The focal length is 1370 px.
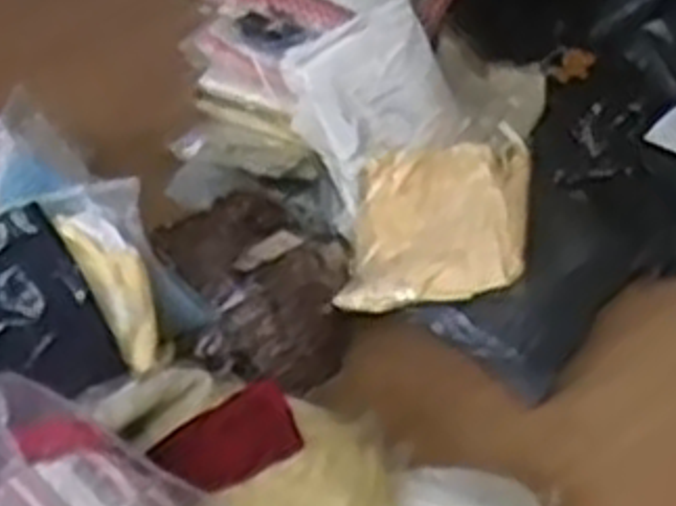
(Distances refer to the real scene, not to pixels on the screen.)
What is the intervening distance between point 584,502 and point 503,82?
558mm

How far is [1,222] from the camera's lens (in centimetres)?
148.0

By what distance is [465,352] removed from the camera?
1529mm

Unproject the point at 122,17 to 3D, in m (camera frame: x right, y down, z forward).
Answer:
(-0.326, -0.358, 2.094)

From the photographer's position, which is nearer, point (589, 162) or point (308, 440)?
point (308, 440)

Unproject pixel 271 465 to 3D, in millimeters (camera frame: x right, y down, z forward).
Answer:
(-64, 206, 1341)

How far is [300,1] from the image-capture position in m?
1.693

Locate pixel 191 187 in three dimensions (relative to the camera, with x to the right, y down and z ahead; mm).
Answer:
(-187, -85, 1770)

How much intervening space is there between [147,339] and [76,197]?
170 mm

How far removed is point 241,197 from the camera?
5.588 ft

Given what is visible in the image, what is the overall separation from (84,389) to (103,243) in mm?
156

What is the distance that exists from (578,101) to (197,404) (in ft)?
2.406

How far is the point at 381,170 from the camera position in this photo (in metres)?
1.642

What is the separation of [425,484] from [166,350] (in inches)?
13.21

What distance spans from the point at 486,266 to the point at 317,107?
0.318 meters

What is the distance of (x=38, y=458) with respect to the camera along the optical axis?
1.220 metres

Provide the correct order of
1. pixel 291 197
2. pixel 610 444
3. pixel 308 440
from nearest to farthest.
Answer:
pixel 308 440, pixel 610 444, pixel 291 197

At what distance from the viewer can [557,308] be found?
1.555 m

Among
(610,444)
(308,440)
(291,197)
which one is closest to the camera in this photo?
(308,440)

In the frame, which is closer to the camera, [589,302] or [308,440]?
[308,440]

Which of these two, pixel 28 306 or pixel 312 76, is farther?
pixel 312 76

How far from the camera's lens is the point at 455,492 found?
53.83 inches

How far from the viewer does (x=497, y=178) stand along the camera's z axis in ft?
5.344
